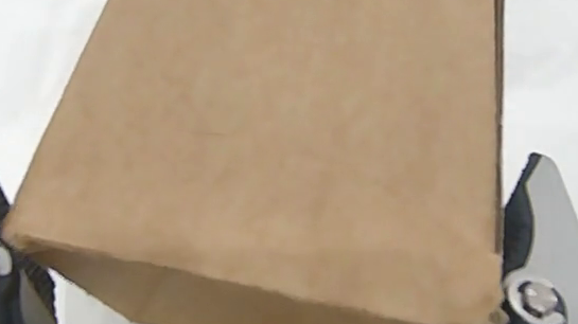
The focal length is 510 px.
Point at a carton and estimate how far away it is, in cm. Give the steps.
Location: (276, 142)
Edges: (54, 113), (498, 183)
Size in the image = √((498 − 54)² + (183 − 113)²) = 449 px
Physical size ≈ 8.0 cm
Depth = focal length × physical size ÷ size in the image = 510 × 8.0 ÷ 449 = 9.1 cm
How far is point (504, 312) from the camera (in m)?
0.081
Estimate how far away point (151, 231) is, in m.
0.080
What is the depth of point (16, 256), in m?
0.085
